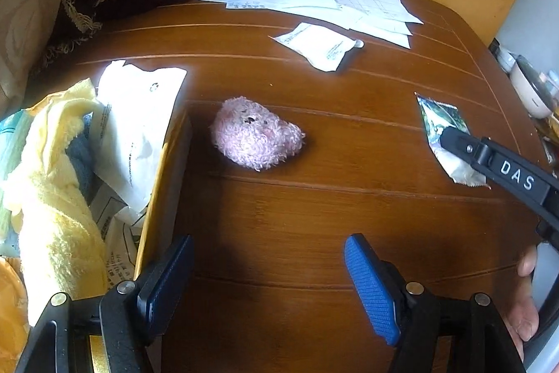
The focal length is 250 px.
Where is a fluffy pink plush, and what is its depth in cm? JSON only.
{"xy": [257, 139], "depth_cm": 14.4}
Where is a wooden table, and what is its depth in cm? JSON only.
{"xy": [315, 213], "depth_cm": 15.6}
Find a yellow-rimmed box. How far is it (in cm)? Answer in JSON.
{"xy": [161, 180], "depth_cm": 12.2}
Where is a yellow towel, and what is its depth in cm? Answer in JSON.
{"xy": [54, 213], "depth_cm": 7.3}
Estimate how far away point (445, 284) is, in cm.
13.3
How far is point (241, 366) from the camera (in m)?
0.11
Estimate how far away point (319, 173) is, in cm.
17.0
